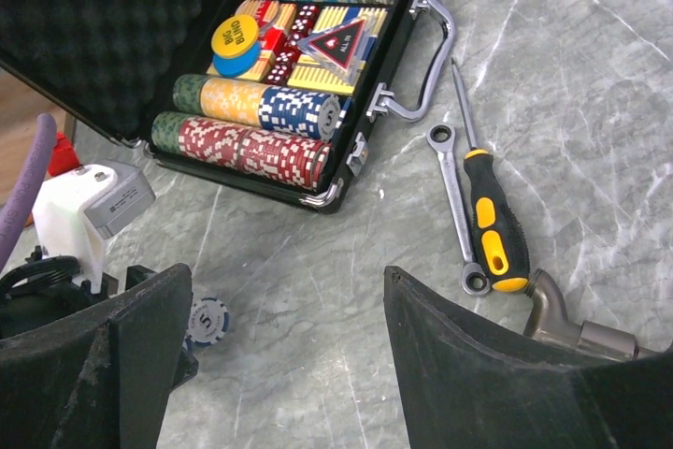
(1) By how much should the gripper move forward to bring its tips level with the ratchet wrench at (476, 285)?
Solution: About 65 mm.
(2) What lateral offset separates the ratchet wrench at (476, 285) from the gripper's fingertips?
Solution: For the ratchet wrench at (476, 285): 126 mm to the right.
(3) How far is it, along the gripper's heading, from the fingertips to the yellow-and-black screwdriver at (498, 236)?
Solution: 78 mm forward.
